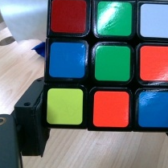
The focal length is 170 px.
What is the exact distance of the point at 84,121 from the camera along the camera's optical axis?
8.0 centimetres

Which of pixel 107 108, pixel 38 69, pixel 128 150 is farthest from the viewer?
pixel 38 69

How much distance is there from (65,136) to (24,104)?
0.440ft

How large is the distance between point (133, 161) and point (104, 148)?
31 mm

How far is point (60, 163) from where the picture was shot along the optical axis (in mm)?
176

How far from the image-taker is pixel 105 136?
190 mm

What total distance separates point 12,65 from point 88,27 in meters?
0.299

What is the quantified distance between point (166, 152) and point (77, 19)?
0.495 feet

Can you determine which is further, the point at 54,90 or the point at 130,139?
the point at 130,139

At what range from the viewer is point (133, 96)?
81mm

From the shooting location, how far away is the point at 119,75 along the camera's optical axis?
8.1 centimetres

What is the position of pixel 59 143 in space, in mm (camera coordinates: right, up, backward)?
(-27, -66, -194)

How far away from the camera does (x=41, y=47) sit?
0.326 metres

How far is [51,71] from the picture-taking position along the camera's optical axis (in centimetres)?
8.2

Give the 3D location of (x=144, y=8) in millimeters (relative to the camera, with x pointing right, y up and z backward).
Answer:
(28, 35, -80)

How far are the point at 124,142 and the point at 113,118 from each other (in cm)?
11.4

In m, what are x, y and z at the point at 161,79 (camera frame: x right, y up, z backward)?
(0.036, 0.002, -0.082)

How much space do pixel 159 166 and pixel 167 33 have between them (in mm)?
128

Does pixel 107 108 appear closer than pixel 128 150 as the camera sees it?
Yes

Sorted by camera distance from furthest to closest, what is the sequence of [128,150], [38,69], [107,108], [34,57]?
[34,57] → [38,69] → [128,150] → [107,108]

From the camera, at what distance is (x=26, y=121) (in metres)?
0.074

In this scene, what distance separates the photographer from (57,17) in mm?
81

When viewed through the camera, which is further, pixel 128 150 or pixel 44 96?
pixel 128 150
